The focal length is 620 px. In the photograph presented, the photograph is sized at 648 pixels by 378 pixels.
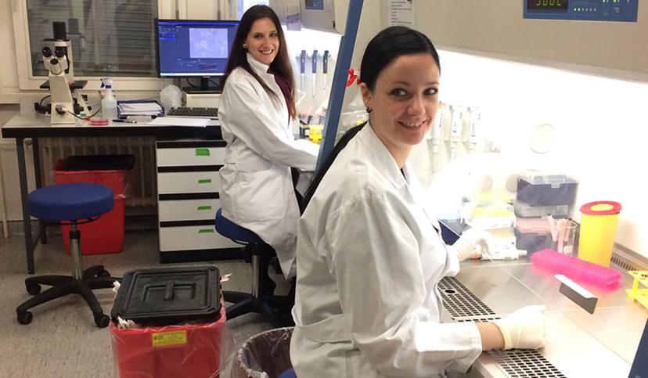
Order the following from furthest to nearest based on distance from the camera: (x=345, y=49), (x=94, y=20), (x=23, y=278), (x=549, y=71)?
(x=94, y=20) → (x=23, y=278) → (x=345, y=49) → (x=549, y=71)

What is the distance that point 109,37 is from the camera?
4.10 metres

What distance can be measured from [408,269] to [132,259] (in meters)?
2.85

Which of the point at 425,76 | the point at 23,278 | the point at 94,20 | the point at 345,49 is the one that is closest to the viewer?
the point at 425,76

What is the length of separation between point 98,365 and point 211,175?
4.15 feet

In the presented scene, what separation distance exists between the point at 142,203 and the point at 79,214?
130 centimetres

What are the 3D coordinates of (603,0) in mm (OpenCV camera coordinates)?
(475, -321, 1048)

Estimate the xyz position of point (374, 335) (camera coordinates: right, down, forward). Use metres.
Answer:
(0.09, 0.27, 1.15)

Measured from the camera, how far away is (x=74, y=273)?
121 inches

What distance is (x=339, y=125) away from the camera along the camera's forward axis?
2.08 metres

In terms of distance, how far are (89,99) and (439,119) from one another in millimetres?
2745

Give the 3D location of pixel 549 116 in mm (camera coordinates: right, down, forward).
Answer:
(649, -210, 1774)

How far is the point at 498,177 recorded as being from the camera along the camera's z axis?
6.13 feet

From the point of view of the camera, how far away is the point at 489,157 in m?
1.92

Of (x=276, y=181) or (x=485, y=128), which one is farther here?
(x=276, y=181)

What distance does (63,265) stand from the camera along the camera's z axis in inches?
139

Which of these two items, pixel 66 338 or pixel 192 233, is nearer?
pixel 66 338

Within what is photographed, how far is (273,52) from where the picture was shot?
279 cm

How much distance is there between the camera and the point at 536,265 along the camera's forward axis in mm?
1602

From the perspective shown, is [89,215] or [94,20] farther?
[94,20]

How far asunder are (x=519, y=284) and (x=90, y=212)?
2.12m

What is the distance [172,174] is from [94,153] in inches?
35.3

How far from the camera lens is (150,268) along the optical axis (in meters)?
2.39
